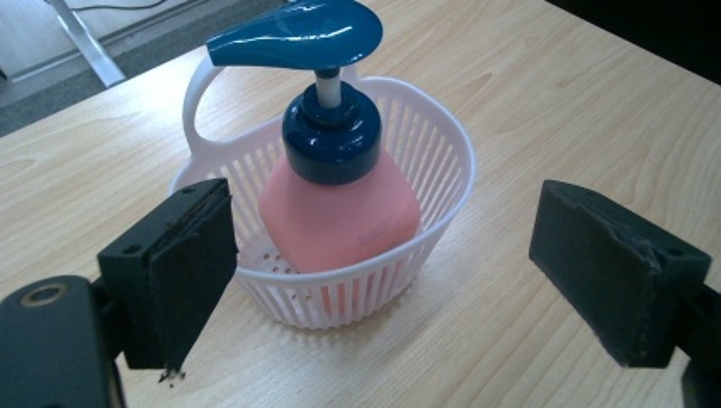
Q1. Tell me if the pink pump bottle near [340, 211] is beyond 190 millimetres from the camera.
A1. No.

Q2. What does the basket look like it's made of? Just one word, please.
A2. Plastic

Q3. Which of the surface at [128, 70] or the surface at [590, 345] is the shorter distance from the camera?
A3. The surface at [590, 345].

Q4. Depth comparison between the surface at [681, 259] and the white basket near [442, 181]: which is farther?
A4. The white basket near [442, 181].

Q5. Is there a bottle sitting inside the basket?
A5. Yes, a pump bottle is.

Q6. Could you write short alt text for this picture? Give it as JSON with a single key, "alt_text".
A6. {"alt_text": "A pink bottle with a dark blue pump top sits in a white slotted basket on a light wood-grain table, between two dark gripper fingers."}

